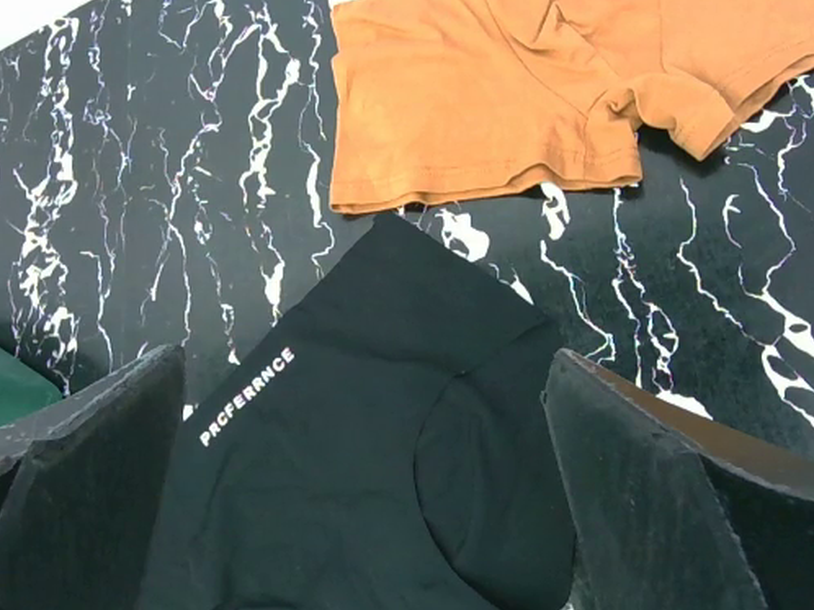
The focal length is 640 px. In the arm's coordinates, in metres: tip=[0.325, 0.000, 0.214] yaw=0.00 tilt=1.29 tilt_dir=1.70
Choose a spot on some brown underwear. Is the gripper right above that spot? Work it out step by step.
Brown underwear: at (579, 12)
Going straight down, the gripper lands at: (527, 456)
Gap right in the picture ≈ 0.058 m
Gap up in the picture ≈ 0.246 m
Picture right, in the arm's axes = (cos(yaw), sin(yaw)) = (cos(0.00), sin(0.00)) = (1.000, 0.000)
Picture up, in the arm's axes = (-sin(yaw), cos(yaw)) = (0.000, 1.000)
Move = gap right × picture right + gap up × picture up = 0.058 × (1.000, 0.000) + 0.246 × (0.000, 1.000) = (0.058, 0.246) m
New position = tip + move = (0.325, 0.000) + (0.058, 0.246) = (0.383, 0.246) m
Length of the move = √(0.058² + 0.246²) = 0.253 m
Lined up (within 0.02 m)? 0.253 ≥ 0.02, so no
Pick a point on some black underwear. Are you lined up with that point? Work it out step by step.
Black underwear: at (365, 511)
Going straight down, the gripper lands at: (527, 456)
Gap right in the picture ≈ -0.089 m
Gap up in the picture ≈ -0.023 m
Picture right, in the arm's axes = (cos(yaw), sin(yaw)) = (cos(0.00), sin(0.00)) = (1.000, 0.000)
Picture up, in the arm's axes = (-sin(yaw), cos(yaw)) = (0.000, 1.000)
Move = gap right × picture right + gap up × picture up = -0.089 × (1.000, 0.000) + (-0.023) × (0.000, 1.000) = (-0.089, -0.023) m
New position = tip + move = (0.325, 0.000) + (-0.089, -0.023) = (0.236, -0.023) m
Length of the move = √((-0.089)² + (-0.023)²) = 0.092 m
Lined up (within 0.02 m)? 0.092 ≥ 0.02, so no
